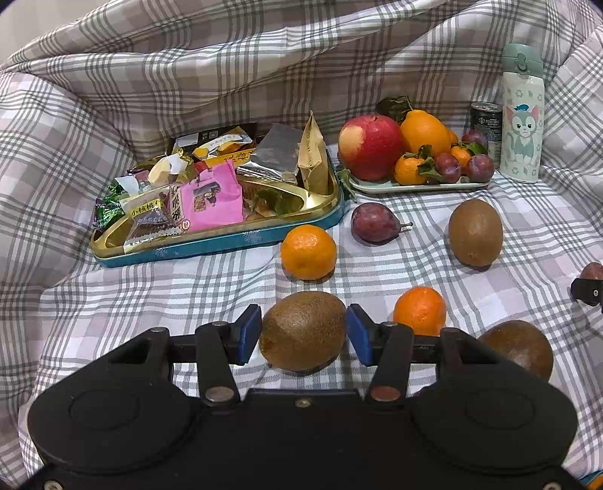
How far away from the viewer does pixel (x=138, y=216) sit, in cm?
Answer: Roughly 25.0 cm
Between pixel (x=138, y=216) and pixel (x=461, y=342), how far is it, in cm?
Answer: Roughly 28.6 cm
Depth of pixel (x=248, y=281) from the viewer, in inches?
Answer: Roughly 9.4 in
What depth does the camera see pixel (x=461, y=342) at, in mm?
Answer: Roughly 81 mm
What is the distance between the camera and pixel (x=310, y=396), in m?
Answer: Roughly 0.060 m
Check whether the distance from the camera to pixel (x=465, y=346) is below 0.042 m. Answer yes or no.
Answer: No
